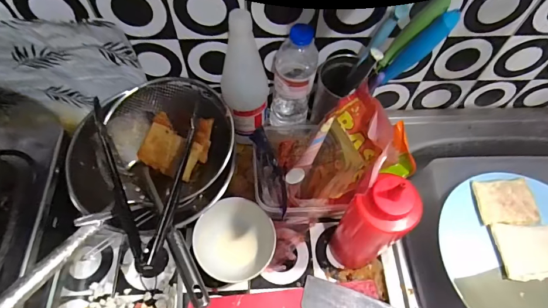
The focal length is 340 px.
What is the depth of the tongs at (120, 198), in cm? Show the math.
Edges: (95, 97), (153, 275)
Actual span ≈ 26.6 cm
Apparent span = √((153 - 95)² + (275 - 97)²) = 187 px
Distance = focal length · actual span / apparent span = 340 · 26.6 / 187 = 48.4 cm
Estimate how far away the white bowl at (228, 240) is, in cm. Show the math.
Edges: (233, 196), (233, 283)
Actual span ≈ 13.1 cm
Apparent span = 283 - 196 = 87 px
Distance = focal length · actual span / apparent span = 340 · 13.1 / 87 = 51.2 cm
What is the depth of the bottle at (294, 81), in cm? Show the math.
Edges: (298, 23), (288, 125)
Actual span ≈ 16.2 cm
Apparent span = √((298 - 288)² + (125 - 23)²) = 102 px
Distance = focal length · actual span / apparent span = 340 · 16.2 / 102 = 54.0 cm
